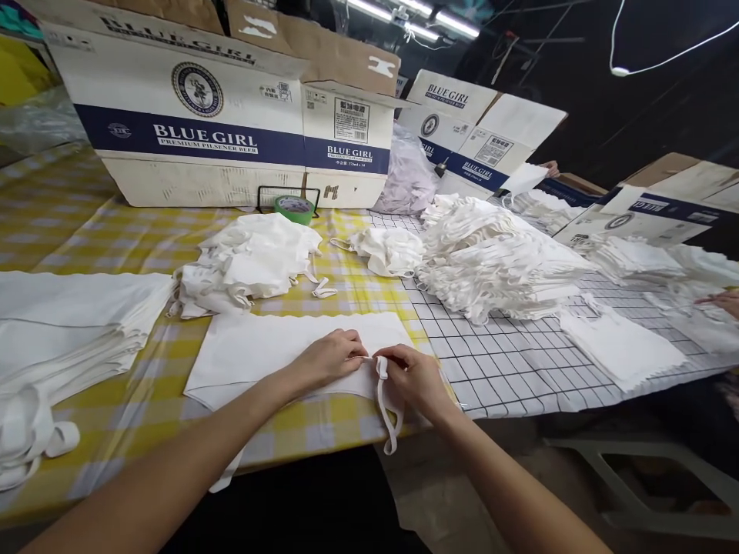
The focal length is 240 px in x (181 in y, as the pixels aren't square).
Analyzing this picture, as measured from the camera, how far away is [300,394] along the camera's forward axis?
0.276 metres

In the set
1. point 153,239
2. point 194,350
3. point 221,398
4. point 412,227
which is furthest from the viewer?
point 412,227

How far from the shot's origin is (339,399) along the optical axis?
0.328 m

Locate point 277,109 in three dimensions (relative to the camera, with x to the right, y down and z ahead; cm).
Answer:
(-18.8, -45.8, 48.0)

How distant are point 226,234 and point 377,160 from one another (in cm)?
47.4

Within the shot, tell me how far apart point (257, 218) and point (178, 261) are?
6.65 inches

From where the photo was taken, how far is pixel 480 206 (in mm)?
511

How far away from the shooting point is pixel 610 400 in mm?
481

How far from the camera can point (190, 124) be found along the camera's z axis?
43.1 centimetres

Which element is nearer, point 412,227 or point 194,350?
point 194,350

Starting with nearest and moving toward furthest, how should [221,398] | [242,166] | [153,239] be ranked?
1. [221,398]
2. [153,239]
3. [242,166]

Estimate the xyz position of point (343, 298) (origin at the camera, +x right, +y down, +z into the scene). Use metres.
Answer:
(-0.051, 0.054, 0.466)

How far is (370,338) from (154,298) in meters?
0.311

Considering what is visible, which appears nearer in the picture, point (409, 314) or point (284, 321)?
point (284, 321)

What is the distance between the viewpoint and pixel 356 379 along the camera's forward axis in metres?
0.351

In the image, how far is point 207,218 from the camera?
20.80 inches

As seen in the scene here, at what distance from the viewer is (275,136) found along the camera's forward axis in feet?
1.650

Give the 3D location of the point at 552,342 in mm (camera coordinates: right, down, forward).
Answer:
(403, 194, 555)

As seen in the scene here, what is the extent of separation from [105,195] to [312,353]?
0.614 metres

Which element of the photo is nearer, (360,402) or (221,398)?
(221,398)

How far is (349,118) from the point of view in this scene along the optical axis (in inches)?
21.99

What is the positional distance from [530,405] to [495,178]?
952mm

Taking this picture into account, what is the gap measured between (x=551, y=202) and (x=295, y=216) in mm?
1409
